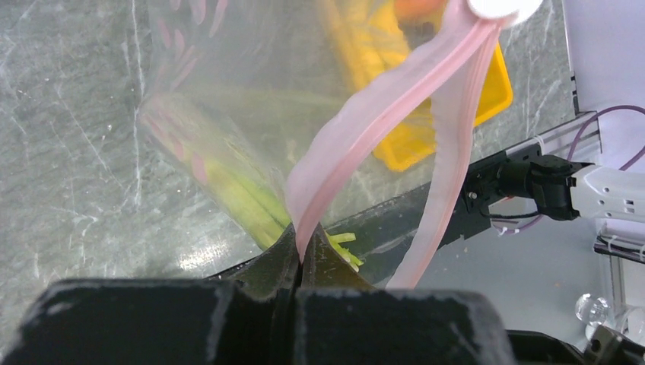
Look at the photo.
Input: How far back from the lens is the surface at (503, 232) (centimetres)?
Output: approximately 61.3cm
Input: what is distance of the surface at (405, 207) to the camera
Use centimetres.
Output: approximately 52.7cm
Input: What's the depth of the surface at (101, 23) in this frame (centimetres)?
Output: approximately 35.3cm
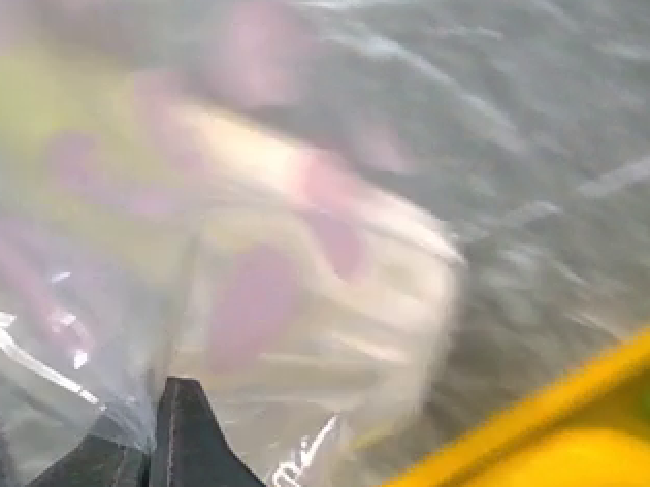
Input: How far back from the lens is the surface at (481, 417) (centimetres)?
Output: approximately 47.7cm
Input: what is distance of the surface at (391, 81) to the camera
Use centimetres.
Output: approximately 50.0cm
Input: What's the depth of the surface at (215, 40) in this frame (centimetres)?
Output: approximately 48.5cm
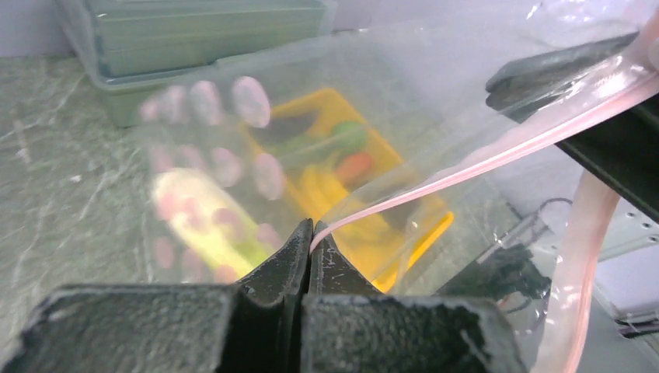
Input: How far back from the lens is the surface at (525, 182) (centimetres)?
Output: approximately 82.0cm
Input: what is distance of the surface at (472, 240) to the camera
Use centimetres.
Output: approximately 70.8cm
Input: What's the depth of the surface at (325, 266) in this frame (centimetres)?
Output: approximately 9.2cm
